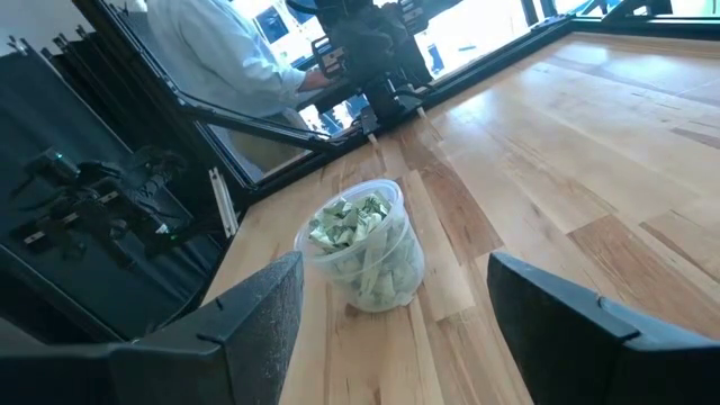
The point at (632, 51) is at a depth of 49.5 cm.
From the lens, the point at (142, 136) is about 173.2 cm away.
The straight-line distance between the point at (632, 51) and the point at (383, 260) is 47.8 cm.
The 3D distance between the point at (199, 327) and the point at (21, 144) comes to 194.9 cm.
